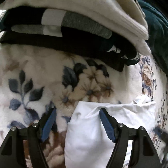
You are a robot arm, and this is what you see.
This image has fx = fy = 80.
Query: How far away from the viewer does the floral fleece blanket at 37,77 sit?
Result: Measured from the camera, the floral fleece blanket at 37,77 is 10.9 centimetres away.
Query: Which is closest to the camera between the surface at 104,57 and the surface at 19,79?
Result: Between the surface at 104,57 and the surface at 19,79, the one closer to the camera is the surface at 19,79.
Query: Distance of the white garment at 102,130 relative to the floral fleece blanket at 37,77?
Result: A straight line from the floral fleece blanket at 37,77 to the white garment at 102,130 would be 13.8 centimetres long.
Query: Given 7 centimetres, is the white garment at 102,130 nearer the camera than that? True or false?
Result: False.
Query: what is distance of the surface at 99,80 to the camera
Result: In camera coordinates, the surface at 99,80 has a depth of 15.1 centimetres.
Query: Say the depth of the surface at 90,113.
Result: The depth at the surface at 90,113 is 12.2 centimetres.
